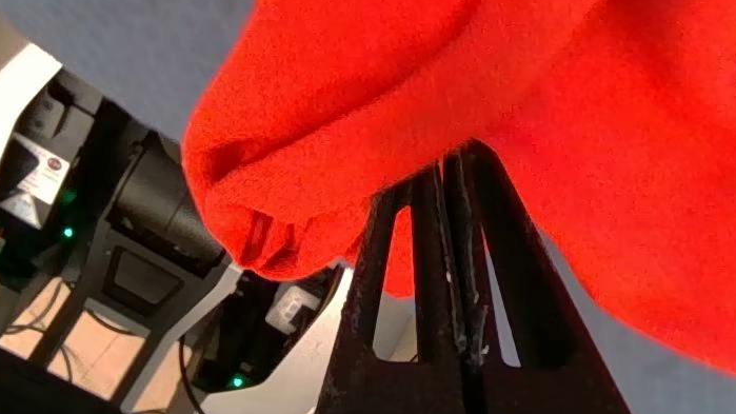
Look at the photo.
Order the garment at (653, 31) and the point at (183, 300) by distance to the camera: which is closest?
The nearer one is the garment at (653, 31).

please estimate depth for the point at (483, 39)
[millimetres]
Roughly 109 millimetres.

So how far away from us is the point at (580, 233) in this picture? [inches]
It's about 5.4 inches away.

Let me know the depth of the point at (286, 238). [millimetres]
139 millimetres.

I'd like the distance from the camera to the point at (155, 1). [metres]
0.170 metres or so.

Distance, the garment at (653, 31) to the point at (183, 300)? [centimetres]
It's about 64.4 centimetres.

